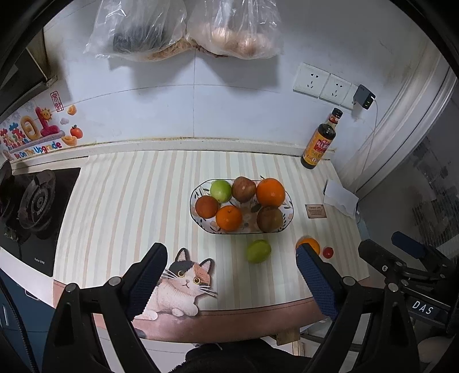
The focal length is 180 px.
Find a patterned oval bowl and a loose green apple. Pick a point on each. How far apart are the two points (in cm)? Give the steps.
Patterned oval bowl: at (289, 218), depth ~ 44.4 cm
Loose green apple: at (259, 251), depth ~ 36.8 cm
Difference in the image plane ~ 11.1 cm
Depth difference = 44.4 - 36.8 = 7.6 cm
Total distance = sqrt(difference in the image plane**2 + depth difference**2) = sqrt(11.1**2 + 7.6**2) = 13.5 cm
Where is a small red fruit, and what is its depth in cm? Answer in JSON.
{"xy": [328, 252], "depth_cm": 41.1}
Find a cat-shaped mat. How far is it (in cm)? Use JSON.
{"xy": [181, 287], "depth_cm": 34.4}
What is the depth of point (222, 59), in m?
0.318
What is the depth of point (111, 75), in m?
0.292
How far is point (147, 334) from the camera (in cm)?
26.8
